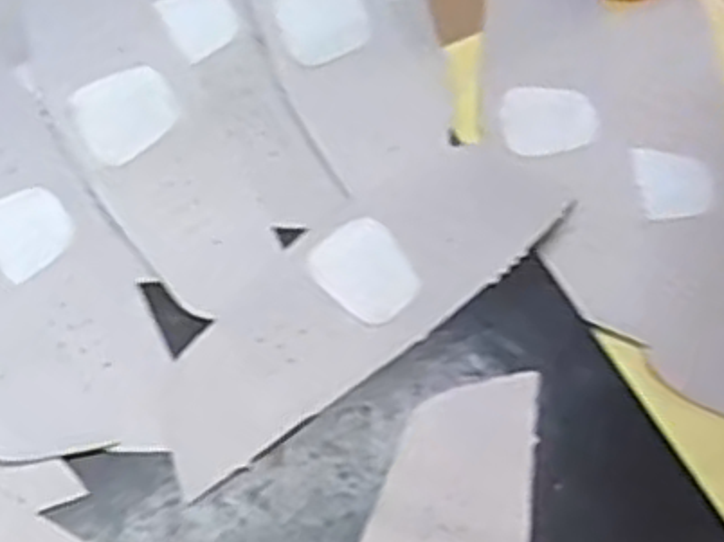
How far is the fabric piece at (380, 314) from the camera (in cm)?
38.1
